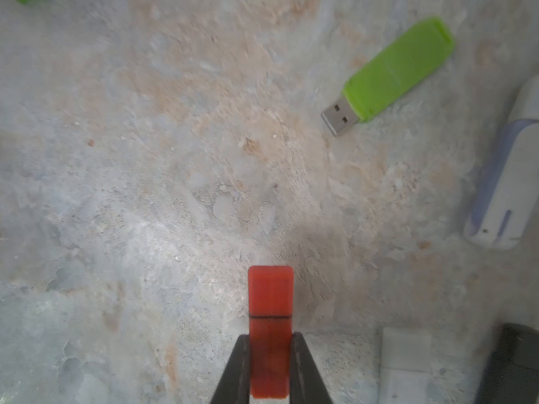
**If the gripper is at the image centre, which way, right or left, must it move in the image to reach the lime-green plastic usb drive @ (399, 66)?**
Right.

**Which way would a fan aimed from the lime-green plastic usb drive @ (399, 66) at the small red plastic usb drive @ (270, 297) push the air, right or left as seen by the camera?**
Left.

